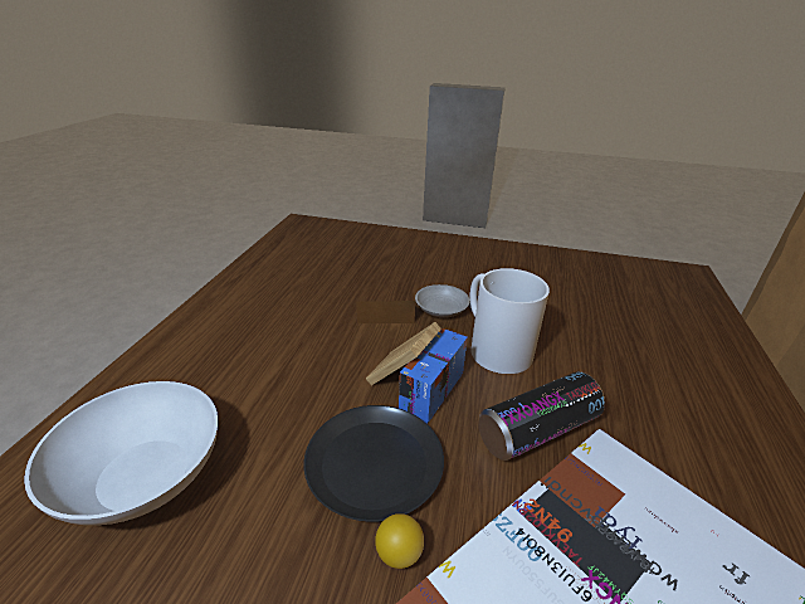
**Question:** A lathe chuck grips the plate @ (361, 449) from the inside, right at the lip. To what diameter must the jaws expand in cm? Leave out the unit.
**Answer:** 13.4

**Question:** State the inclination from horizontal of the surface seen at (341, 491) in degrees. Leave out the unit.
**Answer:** 1

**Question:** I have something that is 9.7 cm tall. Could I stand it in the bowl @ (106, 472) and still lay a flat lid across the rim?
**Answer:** No

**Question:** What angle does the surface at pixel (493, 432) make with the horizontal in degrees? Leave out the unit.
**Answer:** 90

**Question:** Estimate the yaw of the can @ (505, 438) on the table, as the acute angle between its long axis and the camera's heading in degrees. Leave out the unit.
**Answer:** 61

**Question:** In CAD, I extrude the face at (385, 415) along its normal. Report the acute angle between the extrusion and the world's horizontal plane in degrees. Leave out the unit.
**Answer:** 60

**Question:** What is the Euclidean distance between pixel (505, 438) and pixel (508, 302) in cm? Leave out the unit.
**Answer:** 15.6

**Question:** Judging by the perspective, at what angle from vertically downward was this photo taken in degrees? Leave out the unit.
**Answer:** 57

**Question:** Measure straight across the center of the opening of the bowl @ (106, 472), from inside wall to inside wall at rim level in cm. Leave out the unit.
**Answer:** 14.7

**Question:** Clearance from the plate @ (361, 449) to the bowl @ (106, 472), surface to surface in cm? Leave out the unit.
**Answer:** 8.4

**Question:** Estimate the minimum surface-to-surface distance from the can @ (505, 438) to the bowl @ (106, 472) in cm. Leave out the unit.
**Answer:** 25.6

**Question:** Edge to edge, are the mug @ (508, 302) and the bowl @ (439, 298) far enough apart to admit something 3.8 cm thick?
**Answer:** No

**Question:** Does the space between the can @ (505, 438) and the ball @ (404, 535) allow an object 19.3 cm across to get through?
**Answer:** No

